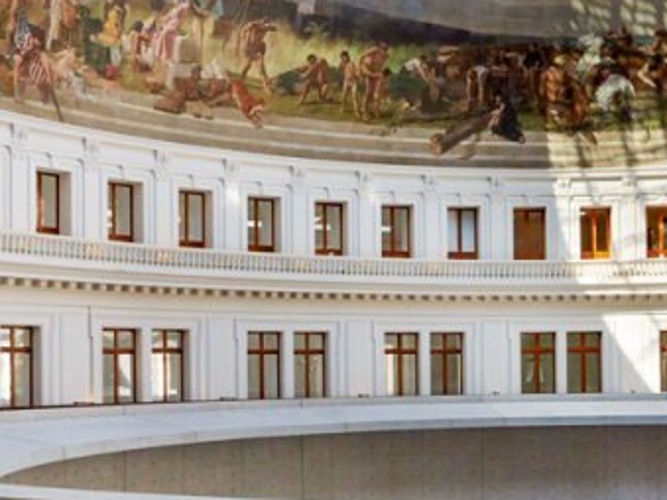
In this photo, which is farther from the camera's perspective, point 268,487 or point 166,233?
point 166,233

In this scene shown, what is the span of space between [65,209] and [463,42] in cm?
1462

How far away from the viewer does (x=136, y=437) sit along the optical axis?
23.0 metres

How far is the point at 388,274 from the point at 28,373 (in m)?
12.1

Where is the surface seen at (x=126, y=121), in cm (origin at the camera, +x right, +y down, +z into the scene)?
(-611, -383, 3925)

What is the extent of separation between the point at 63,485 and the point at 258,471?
686 cm

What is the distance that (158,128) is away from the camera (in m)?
39.9

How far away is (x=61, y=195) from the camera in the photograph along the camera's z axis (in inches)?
1498

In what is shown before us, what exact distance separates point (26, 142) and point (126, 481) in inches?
638

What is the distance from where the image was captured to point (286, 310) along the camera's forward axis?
137 feet

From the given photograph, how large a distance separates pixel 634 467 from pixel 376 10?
728 inches

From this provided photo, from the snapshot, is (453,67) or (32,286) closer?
(32,286)

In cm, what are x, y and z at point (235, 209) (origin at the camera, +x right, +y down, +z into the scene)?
(-309, -128, 4153)

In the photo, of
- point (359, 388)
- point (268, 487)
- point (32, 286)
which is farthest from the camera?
point (359, 388)

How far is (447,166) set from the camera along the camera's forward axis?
4413 cm

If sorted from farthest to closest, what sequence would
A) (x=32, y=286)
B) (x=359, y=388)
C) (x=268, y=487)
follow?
(x=359, y=388) → (x=32, y=286) → (x=268, y=487)

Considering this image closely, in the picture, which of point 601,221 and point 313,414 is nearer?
point 313,414

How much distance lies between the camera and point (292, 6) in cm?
4227

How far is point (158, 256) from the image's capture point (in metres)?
38.7

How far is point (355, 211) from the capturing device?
43.3 meters

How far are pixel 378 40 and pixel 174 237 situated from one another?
31.7 feet

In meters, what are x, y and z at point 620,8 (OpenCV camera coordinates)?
(9.71, -8.16, 43.36)

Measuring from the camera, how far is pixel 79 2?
1475 inches
